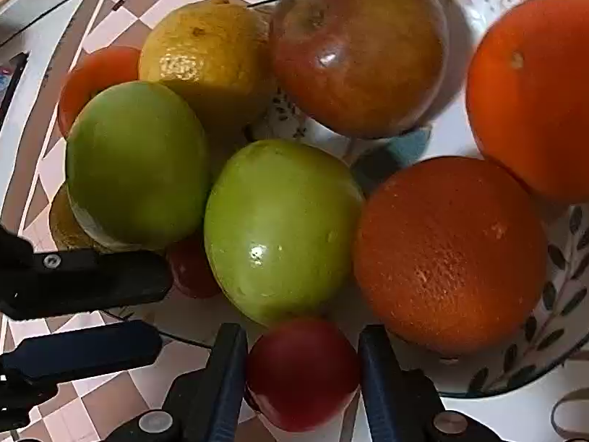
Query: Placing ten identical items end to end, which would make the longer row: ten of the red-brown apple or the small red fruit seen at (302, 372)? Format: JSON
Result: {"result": "the red-brown apple"}
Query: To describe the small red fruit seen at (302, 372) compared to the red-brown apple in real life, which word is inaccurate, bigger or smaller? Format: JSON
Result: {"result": "bigger"}
